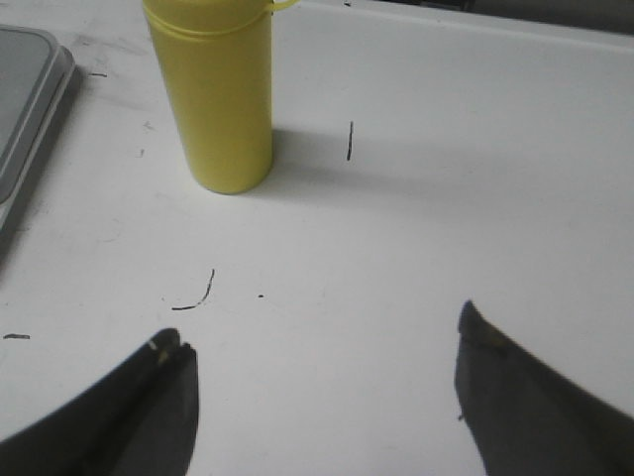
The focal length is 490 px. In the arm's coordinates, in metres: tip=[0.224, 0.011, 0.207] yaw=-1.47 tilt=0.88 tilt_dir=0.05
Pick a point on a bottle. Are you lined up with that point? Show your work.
Bottle: pixel (212, 98)
Going straight down, the gripper lands at: (308, 449)
Gap right in the image: about -0.054 m
Gap up in the image: about 0.163 m
Image right, in the arm's axes = (cos(yaw), sin(yaw)) = (cos(-1.47), sin(-1.47)) = (0.101, -0.995)
Image up, in the arm's axes = (-sin(yaw), cos(yaw)) = (0.995, 0.101)
Move = gap right * image right + gap up * image up = -0.054 * (0.101, -0.995) + 0.163 * (0.995, 0.101) = (0.157, 0.070) m
New position = tip + move = (0.224, 0.011) + (0.157, 0.070) = (0.381, 0.081) m
Length of the move = sqrt(0.157^2 + 0.070^2) = 0.172 m
Lined up (within 0.02 m)? 0.172 >= 0.02, so no
